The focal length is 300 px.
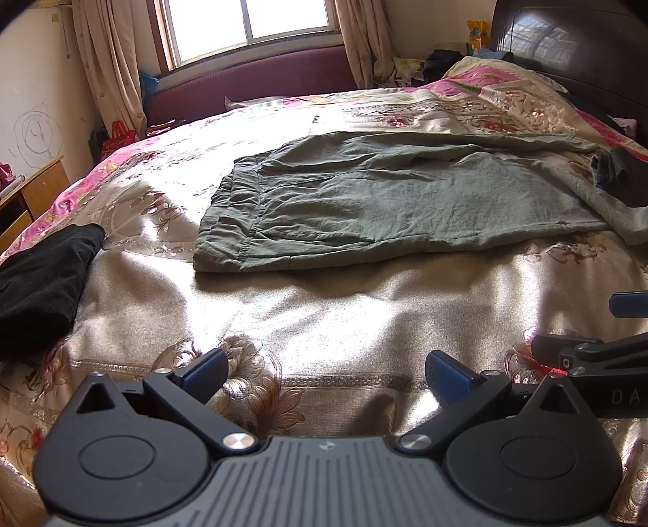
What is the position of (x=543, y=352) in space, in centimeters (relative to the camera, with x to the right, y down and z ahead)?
(12.7, 4.2, 14.1)

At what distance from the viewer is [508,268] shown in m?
0.221

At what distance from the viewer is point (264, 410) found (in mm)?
139

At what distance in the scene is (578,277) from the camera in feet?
0.643

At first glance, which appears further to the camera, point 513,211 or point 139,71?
point 139,71

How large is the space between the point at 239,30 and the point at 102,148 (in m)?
1.450

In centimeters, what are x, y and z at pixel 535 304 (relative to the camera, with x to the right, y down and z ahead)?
(15.4, 1.6, 18.5)

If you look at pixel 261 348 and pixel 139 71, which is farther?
pixel 139 71

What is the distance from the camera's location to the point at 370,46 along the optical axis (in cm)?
171.0

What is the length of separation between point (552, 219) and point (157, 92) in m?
2.599

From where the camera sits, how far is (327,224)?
0.947 feet

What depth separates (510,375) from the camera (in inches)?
5.75

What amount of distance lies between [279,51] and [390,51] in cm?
82.1

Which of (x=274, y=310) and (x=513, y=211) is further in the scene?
(x=513, y=211)

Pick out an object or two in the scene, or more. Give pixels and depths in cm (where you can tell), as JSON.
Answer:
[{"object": "bed", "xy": [324, 320], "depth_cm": 19.2}, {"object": "headboard", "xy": [575, 45]}]

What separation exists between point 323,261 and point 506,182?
273mm

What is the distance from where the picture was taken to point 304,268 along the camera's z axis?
0.783 ft

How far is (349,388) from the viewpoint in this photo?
141 mm
